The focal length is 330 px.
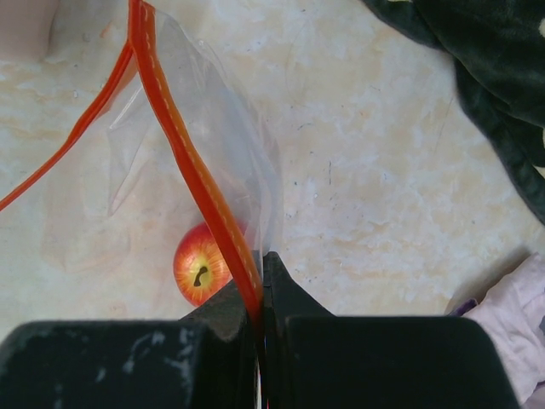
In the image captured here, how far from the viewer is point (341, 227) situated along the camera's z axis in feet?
1.198

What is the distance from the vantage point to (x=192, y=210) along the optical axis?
0.324m

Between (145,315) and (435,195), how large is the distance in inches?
13.56

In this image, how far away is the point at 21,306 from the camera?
11.85 inches

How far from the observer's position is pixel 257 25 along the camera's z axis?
309 mm

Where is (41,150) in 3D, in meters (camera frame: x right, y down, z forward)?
(-0.199, -0.049, 0.284)

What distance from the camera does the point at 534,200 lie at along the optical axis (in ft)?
1.341

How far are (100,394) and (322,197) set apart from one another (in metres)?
0.333

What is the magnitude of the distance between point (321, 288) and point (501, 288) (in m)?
0.225

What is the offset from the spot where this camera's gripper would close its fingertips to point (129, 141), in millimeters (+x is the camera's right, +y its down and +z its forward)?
(-126, -80, 152)

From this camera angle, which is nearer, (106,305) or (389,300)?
(106,305)

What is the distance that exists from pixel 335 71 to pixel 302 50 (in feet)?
0.129

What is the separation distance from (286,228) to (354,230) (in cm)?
7.9

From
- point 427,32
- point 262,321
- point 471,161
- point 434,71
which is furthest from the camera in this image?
point 471,161

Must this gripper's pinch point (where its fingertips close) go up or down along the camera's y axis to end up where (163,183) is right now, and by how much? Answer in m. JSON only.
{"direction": "up", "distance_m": 0.042}

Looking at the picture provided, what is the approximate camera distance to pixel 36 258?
0.975 ft

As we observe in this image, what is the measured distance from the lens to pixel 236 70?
312 mm

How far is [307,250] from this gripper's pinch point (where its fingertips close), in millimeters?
217

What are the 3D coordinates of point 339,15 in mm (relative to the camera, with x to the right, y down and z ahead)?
(66, -188, 325)

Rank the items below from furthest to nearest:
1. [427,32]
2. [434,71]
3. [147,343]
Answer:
[434,71] → [427,32] → [147,343]

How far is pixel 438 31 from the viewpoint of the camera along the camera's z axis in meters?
0.316

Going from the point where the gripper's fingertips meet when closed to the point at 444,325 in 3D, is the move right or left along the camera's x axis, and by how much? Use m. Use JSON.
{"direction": "right", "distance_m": 0.021}

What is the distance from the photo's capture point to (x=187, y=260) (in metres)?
0.271

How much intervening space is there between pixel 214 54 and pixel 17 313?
0.298 metres

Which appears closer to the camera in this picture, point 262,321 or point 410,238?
point 262,321

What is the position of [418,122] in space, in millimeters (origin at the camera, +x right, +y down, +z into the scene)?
(161, -94, 366)

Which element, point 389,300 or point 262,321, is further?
point 389,300
